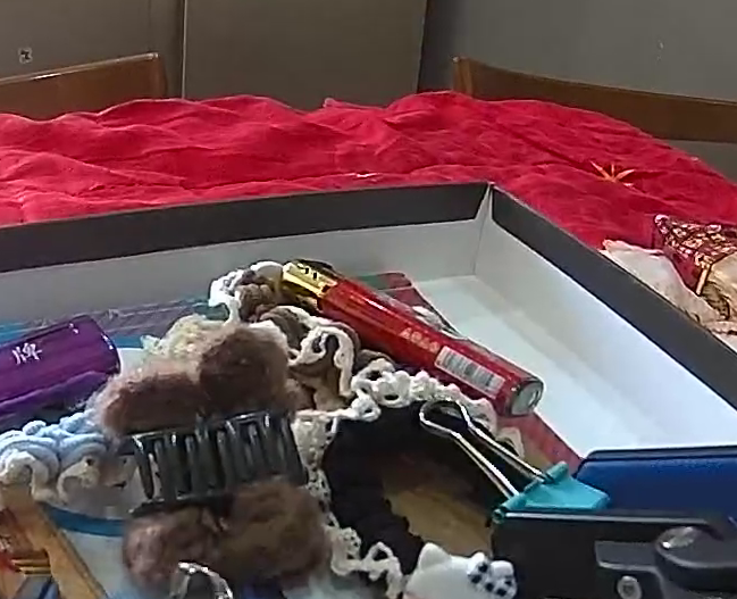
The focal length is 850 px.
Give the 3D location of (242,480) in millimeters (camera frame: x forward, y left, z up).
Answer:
(167, 25, -37)

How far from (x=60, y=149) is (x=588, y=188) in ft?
0.935

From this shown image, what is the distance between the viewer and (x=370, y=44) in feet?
4.791

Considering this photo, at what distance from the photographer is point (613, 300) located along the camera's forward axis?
0.288 meters

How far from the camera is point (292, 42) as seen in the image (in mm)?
1378

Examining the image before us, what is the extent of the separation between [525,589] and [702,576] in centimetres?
5.2

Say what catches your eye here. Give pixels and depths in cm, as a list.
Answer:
- box (48, 236): 25.0 cm

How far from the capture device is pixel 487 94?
2.234 ft

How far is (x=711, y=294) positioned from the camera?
0.378 metres

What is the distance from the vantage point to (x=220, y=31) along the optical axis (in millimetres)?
1306

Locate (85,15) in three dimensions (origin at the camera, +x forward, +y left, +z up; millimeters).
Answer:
(1186, 407, 442)

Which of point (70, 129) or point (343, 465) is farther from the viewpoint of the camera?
point (70, 129)

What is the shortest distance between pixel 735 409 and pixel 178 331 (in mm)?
171

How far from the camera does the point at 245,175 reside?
0.415 meters

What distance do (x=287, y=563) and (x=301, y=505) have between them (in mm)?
13

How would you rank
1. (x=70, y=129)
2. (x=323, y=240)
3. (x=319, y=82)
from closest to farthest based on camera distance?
(x=323, y=240) → (x=70, y=129) → (x=319, y=82)

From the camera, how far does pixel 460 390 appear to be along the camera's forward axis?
0.215m

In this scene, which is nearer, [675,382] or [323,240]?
[675,382]
